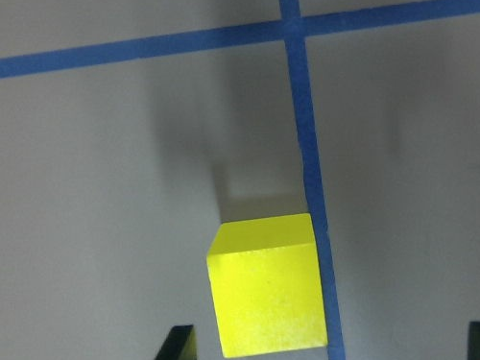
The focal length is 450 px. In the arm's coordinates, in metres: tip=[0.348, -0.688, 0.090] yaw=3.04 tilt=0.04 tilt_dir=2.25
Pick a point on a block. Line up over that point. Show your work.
Block: at (263, 265)
Where the gripper would land: (319, 287)
Gap right in the image: about -0.024 m
Gap up in the image: about 0.012 m
Image right, in the arm's axes = (cos(yaw), sin(yaw)) = (cos(3.04), sin(3.04)) = (-0.995, 0.101)
Image up, in the arm's axes = (-sin(yaw), cos(yaw)) = (-0.101, -0.995)
Move = gap right * image right + gap up * image up = -0.024 * (-0.995, 0.101) + 0.012 * (-0.101, -0.995) = (0.023, -0.014) m
Target = tip + move = (0.348, -0.688) + (0.023, -0.014) = (0.371, -0.702) m
Distance to move = sqrt(0.023^2 + (-0.014)^2) = 0.027 m
Lined up before the move (within 0.02 m)? 0.027 >= 0.02, so no
